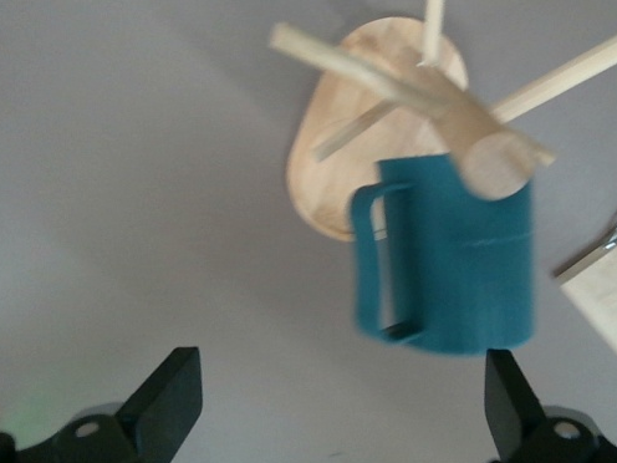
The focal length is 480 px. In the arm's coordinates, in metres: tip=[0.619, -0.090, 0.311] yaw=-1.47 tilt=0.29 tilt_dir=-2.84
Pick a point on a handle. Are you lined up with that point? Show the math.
Handle: at (401, 331)
Where the gripper would land: (342, 141)
Gap right in the picture ≈ 0.028 m
Gap up in the picture ≈ -0.030 m
Picture right, in the arm's axes = (cos(yaw), sin(yaw)) = (cos(-1.47), sin(-1.47)) = (0.101, -0.995)
Picture up, in the arm's axes = (-sin(yaw), cos(yaw)) = (0.995, 0.101)
Move = gap right × picture right + gap up × picture up = 0.028 × (0.101, -0.995) + (-0.030) × (0.995, 0.101) = (-0.027, -0.031) m
Target = tip + move = (0.619, -0.090) + (-0.027, -0.031) = (0.592, -0.121) m
Distance to move = √((-0.027)² + (-0.031)²) = 0.041 m
Lined up (within 0.02 m)? 0.041 ≥ 0.02, so no
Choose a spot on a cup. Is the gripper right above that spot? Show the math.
Cup: at (457, 291)
Where the gripper would land: (342, 141)
Gap right in the picture ≈ 0.054 m
Gap up in the picture ≈ -0.006 m
Picture right, in the arm's axes = (cos(yaw), sin(yaw)) = (cos(-1.47), sin(-1.47)) = (0.101, -0.995)
Picture up, in the arm's axes = (-sin(yaw), cos(yaw)) = (0.995, 0.101)
Move = gap right × picture right + gap up × picture up = 0.054 × (0.101, -0.995) + (-0.006) × (0.995, 0.101) = (-0.001, -0.054) m
Target = tip + move = (0.619, -0.090) + (-0.001, -0.054) = (0.618, -0.144) m
Distance to move = √((-0.001)² + (-0.054)²) = 0.054 m
Lined up (within 0.02 m)? 0.054 ≥ 0.02, so no
